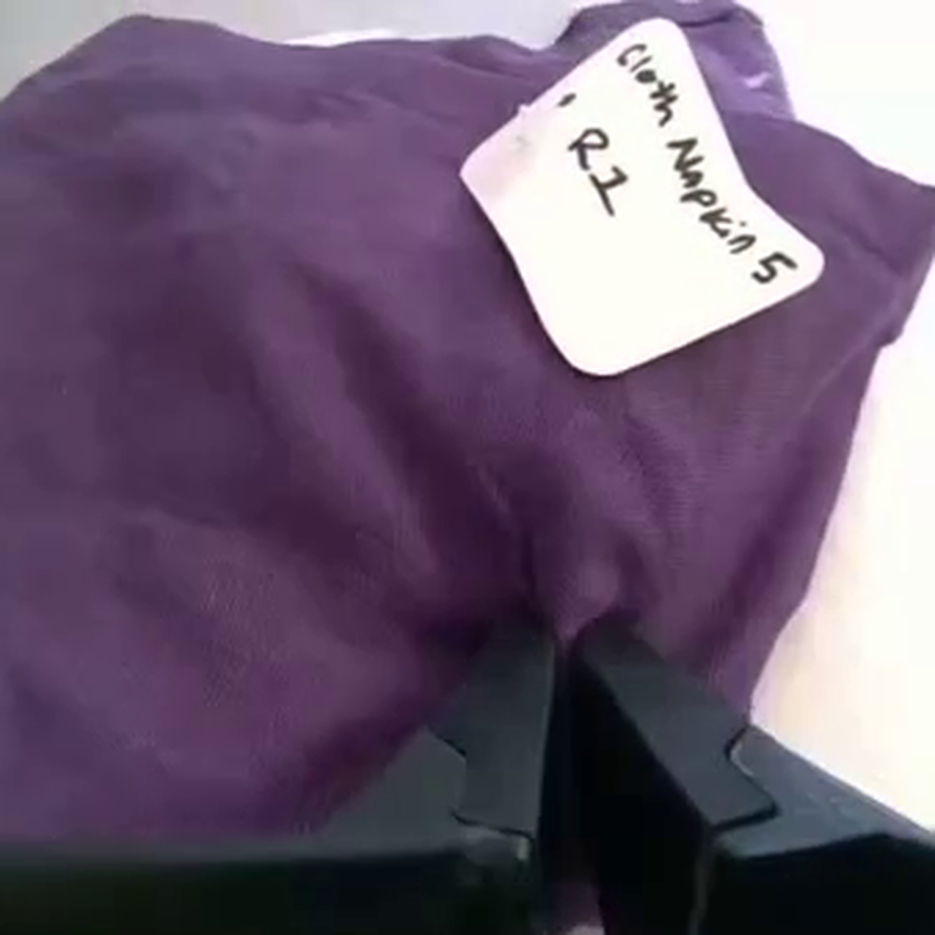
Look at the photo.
Operator: the white paper label seen at <646, 191> broader than 66 mm
Answer yes or no.
Robot: no
Operator: Tell me the distance between the white paper label seen at <646, 191> and the purple towel seen at <536, 597>.
Robot: I get 58 mm.
Operator: Estimate depth: the purple towel seen at <536, 597>.
Robot: Roughly 108 mm.
